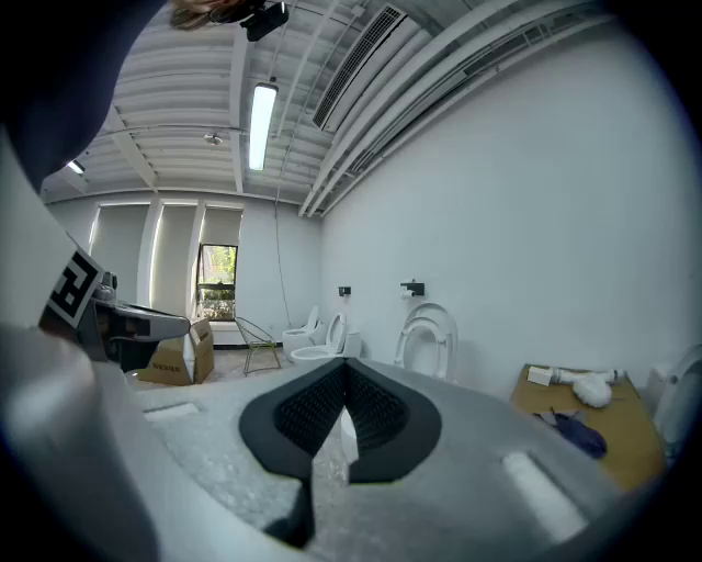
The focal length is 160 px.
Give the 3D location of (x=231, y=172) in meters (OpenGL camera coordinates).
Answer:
(-1.770, 1.598, -2.003)

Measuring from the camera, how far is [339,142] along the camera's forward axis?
4.668 ft

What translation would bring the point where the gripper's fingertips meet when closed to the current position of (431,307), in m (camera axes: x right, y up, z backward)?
(0.523, -0.138, -0.830)

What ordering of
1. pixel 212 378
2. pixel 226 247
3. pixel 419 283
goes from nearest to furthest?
1. pixel 419 283
2. pixel 212 378
3. pixel 226 247

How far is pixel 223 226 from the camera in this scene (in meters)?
2.466

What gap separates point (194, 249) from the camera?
86.14 inches

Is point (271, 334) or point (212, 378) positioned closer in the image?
point (212, 378)

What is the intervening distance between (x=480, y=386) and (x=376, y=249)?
1465 millimetres

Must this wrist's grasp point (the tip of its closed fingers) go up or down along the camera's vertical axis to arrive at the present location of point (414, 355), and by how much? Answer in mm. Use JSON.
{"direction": "down", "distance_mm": 446}

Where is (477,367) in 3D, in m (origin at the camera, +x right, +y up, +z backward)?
(0.799, -0.555, -0.783)

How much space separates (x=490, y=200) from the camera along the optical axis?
762mm

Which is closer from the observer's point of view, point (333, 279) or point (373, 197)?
point (373, 197)

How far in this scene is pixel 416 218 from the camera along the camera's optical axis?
1.284m

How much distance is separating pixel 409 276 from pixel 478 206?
726mm

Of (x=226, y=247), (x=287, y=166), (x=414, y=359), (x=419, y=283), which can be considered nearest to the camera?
(x=414, y=359)

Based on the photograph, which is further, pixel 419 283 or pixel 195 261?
pixel 195 261

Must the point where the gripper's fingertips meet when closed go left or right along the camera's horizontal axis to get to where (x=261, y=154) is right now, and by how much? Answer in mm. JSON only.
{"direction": "left", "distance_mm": 956}

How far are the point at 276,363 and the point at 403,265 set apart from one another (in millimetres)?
2029

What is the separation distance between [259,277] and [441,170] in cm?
286.2

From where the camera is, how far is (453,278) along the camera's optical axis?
0.993m

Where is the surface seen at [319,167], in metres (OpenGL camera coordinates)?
(-0.399, 1.604, -2.163)

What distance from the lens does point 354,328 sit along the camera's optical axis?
5.626 ft

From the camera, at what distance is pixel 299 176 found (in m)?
2.338

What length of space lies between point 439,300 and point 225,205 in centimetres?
345.6

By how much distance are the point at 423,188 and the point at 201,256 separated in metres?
3.426

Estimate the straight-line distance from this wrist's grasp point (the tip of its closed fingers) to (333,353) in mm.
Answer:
1692

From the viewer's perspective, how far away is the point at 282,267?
2.835 metres
